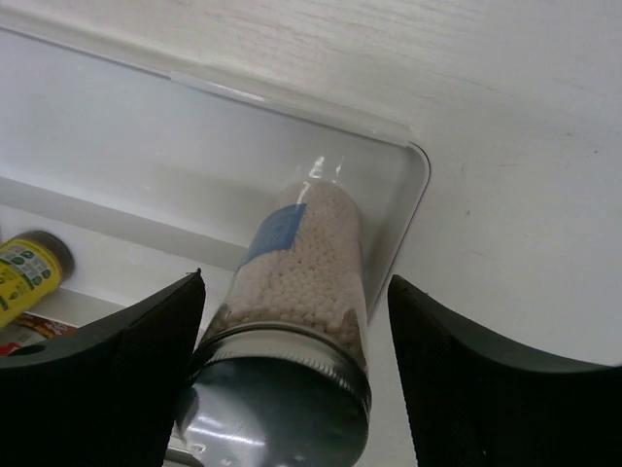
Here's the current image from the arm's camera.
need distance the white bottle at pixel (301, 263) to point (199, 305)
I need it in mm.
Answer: approx. 42 mm
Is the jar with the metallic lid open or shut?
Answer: Shut
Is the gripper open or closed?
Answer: Open, around a jar
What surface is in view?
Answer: A pale, light-coloured surface with a white tray on it.
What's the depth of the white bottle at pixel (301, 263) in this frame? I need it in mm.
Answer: approx. 144 mm
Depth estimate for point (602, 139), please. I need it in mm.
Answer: approx. 210 mm
